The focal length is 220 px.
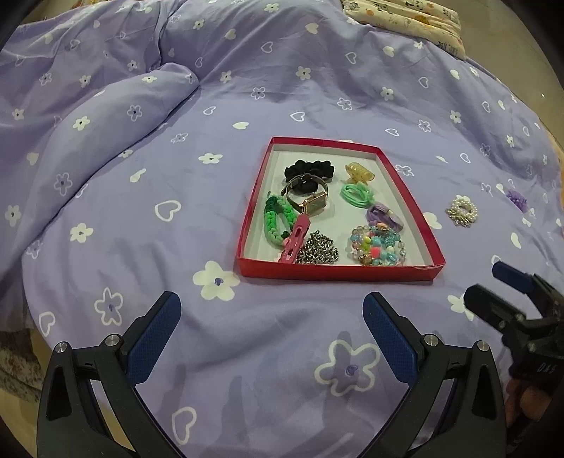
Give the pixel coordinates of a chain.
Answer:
(317, 252)

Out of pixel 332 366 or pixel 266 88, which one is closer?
pixel 332 366

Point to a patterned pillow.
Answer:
(405, 15)

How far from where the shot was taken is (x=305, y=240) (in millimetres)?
234

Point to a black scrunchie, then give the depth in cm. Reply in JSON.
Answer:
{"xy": [310, 169], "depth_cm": 31.8}

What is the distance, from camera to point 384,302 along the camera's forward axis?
0.092 metres

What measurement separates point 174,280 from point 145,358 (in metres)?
0.127

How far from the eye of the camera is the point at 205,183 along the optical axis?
31.4cm

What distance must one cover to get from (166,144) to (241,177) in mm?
236

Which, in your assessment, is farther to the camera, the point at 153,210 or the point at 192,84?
the point at 192,84

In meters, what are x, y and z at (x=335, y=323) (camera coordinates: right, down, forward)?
(0.043, 0.062, 0.133)

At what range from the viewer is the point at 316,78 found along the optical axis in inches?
18.67

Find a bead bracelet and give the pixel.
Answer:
(379, 244)

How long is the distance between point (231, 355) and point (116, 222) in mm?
239

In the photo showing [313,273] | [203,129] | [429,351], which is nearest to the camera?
[429,351]

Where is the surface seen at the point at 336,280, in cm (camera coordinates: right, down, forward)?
(5.9, 4.5, 18.7)

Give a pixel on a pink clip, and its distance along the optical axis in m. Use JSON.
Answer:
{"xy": [296, 240], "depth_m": 0.217}

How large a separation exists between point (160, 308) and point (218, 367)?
0.268 ft

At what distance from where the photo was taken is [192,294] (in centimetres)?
17.4

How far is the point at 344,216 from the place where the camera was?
0.872ft

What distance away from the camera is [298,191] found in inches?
11.95

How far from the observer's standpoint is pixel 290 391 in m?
0.110

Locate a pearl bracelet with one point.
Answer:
(462, 211)
